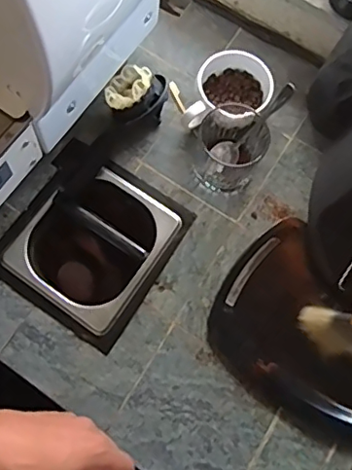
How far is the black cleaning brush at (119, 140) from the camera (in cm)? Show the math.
Opposite edges: (57, 197), (166, 91)
Real size across the view ≈ 19.8 cm
Apparent size = sqrt((166 - 57)^2 + (197 - 91)^2) = 152 px
Focal length ≈ 540 px
Depth = focal length * real size / apparent size = 540 * 19.8 / 152 = 70.3 cm
